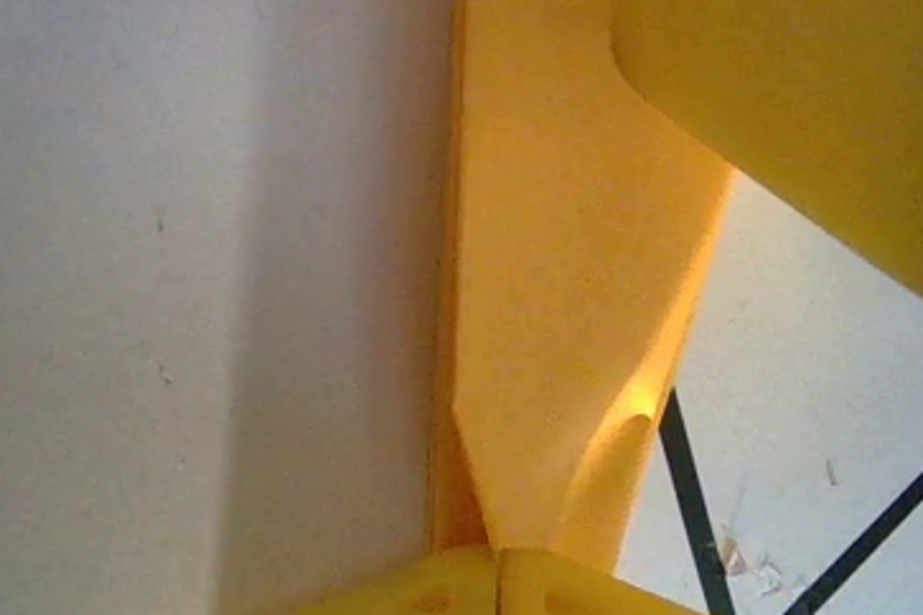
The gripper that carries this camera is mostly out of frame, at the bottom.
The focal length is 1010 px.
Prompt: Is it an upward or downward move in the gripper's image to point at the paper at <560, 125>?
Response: up

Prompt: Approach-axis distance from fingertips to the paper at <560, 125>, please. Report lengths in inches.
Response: about 0.8 in

